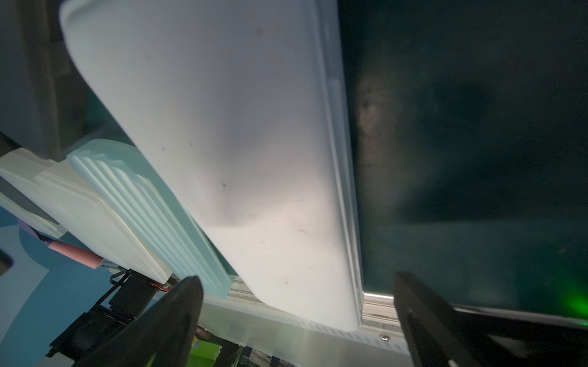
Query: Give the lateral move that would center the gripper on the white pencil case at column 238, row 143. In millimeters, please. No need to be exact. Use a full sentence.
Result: To line the gripper up with the white pencil case at column 238, row 143, it needs to move 20 mm left.
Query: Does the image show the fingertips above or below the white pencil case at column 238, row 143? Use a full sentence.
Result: In the image, the fingertips are below the white pencil case at column 238, row 143.
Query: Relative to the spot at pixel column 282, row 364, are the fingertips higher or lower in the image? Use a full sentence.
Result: The fingertips are higher in the image.
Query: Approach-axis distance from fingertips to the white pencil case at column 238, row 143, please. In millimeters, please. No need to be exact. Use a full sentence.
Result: The fingertips would draw even with the white pencil case at column 238, row 143 after a forward move of 6 mm.
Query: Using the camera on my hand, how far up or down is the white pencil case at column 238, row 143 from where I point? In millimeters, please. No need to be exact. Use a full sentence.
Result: The up/down move of the end effector in its own frame that lines it up with the white pencil case at column 238, row 143 is 65 mm up.
